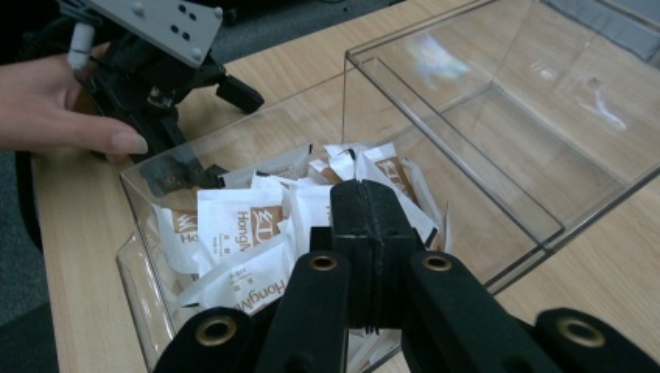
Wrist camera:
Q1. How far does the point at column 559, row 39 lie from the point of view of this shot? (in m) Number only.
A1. 0.27

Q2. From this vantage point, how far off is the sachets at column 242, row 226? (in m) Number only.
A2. 0.19

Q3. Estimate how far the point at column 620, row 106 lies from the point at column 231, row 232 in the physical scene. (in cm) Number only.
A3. 31

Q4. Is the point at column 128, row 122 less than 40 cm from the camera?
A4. Yes

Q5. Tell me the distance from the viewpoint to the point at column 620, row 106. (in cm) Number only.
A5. 26

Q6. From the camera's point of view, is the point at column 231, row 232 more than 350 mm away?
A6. No

